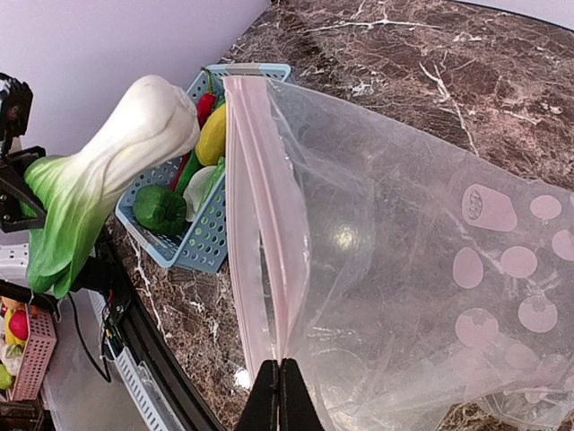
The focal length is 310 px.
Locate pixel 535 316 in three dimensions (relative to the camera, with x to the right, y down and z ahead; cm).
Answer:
(23.2, 9.1, 20.0)

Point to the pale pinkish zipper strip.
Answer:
(273, 224)

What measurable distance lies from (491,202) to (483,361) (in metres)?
0.156

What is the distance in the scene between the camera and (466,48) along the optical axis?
0.326 meters

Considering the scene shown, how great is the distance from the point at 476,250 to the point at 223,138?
0.359 m

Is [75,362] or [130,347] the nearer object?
[130,347]

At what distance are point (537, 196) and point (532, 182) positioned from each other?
0.015 meters

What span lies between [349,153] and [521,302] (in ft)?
0.830

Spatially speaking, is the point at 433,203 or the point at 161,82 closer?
the point at 161,82

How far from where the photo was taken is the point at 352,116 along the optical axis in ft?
1.228

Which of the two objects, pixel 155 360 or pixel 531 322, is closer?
pixel 531 322

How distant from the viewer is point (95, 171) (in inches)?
6.95

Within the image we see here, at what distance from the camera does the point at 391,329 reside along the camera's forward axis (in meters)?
0.273

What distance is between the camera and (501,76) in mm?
287

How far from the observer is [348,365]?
27.9 centimetres

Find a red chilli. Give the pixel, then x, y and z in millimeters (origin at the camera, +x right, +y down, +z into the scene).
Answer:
(205,106), at (-122, -183, 481)

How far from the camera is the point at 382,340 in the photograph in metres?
0.273

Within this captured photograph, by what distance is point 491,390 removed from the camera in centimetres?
19.5

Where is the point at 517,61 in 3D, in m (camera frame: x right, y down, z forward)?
(0.310, -0.200, 0.279)
